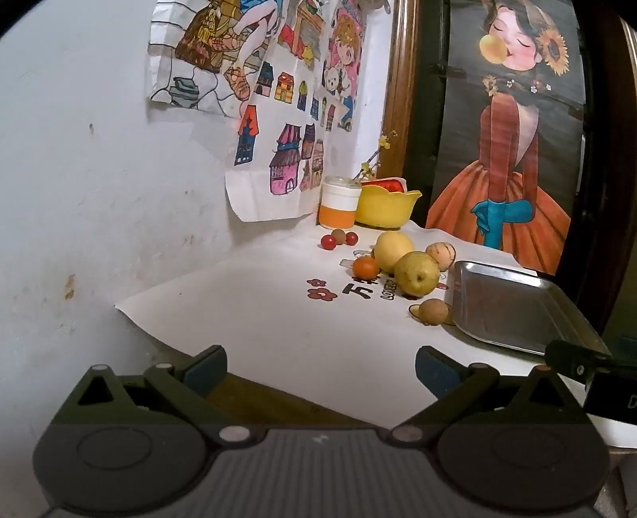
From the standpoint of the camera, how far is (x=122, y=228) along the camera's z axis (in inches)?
8.16

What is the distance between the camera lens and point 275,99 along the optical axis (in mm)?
352

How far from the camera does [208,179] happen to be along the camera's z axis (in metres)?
0.299

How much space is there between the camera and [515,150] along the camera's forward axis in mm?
832

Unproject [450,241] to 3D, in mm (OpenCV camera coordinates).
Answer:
(332, -91, 706)

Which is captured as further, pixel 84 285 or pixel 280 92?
pixel 280 92

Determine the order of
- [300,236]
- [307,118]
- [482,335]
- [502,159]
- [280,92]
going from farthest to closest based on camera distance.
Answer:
[502,159], [300,236], [307,118], [280,92], [482,335]

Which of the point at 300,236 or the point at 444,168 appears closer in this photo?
the point at 300,236

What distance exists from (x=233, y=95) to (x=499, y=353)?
1.278 feet

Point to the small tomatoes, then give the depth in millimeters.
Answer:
(329,241), 465 millimeters

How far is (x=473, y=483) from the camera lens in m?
0.039

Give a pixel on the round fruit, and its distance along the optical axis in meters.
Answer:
[366,268], 0.359 meters

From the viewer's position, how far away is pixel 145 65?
165 mm

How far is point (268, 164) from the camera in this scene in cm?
39.5

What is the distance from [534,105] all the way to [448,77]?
351 millimetres

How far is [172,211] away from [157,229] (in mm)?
26

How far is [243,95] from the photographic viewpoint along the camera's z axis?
0.299 m

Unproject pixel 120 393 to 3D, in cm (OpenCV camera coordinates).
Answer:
(-5.8, 3.4, 6.6)

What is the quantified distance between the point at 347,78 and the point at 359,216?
34.6cm
